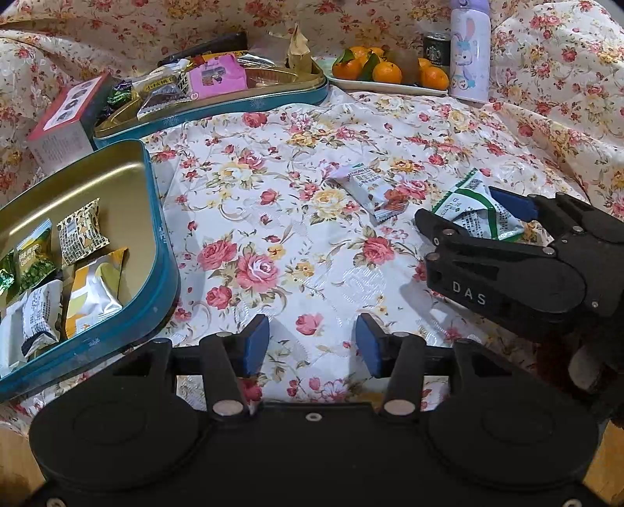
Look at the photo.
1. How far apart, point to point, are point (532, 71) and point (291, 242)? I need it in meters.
0.442 m
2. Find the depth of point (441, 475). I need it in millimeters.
39 mm
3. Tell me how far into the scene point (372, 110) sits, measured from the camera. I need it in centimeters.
30.9 cm
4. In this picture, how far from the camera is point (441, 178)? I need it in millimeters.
242 mm
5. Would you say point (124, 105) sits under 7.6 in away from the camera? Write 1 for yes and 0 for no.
0
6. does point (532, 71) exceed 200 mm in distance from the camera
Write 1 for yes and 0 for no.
1
